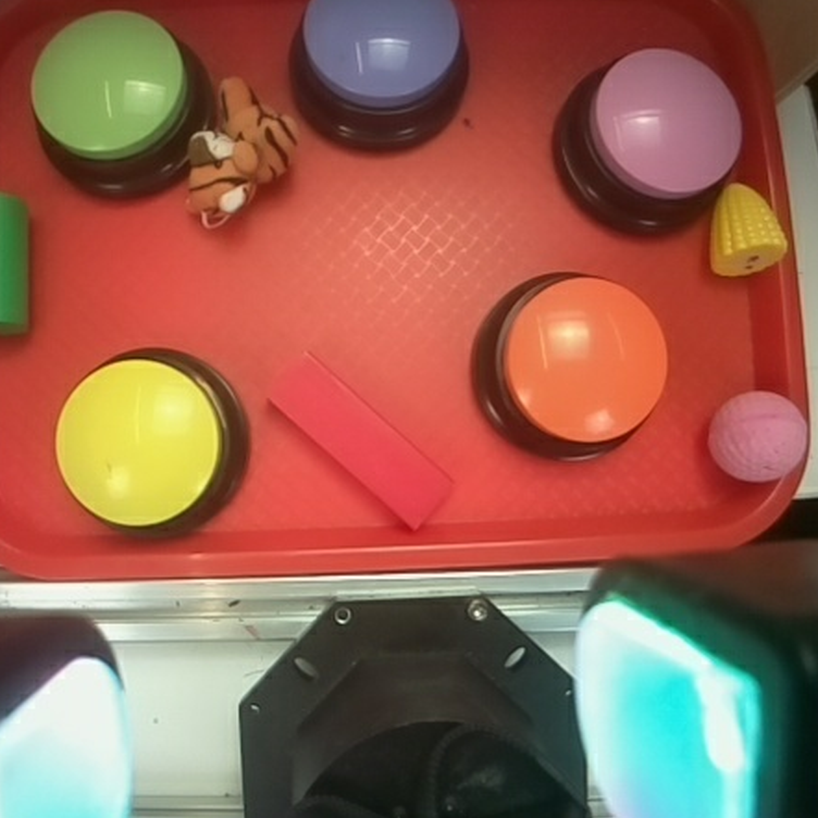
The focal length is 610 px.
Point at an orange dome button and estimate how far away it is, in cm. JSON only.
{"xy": [580, 365], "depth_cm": 26.1}
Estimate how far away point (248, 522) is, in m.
0.291
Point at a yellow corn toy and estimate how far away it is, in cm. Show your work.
Position in the image: (748, 230)
Edge pixels: (748, 187), (748, 274)
Size in pixels = 274 - 187 = 87 px
Physical size ≈ 4.2 cm
Distance = focal length · physical size / size in pixels = 610 · 4.2 / 87 = 29.4 cm
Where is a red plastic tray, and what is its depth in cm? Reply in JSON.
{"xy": [371, 260], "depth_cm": 29.7}
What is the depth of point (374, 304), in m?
0.296
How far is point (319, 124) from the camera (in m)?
0.295
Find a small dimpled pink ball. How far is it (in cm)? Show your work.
Position in the image: (759, 435)
Edge pixels: (707, 437), (807, 437)
Size in pixels = 807 - 707 = 100 px
Physical size ≈ 4.2 cm
Distance = focal length · physical size / size in pixels = 610 · 4.2 / 100 = 25.6 cm
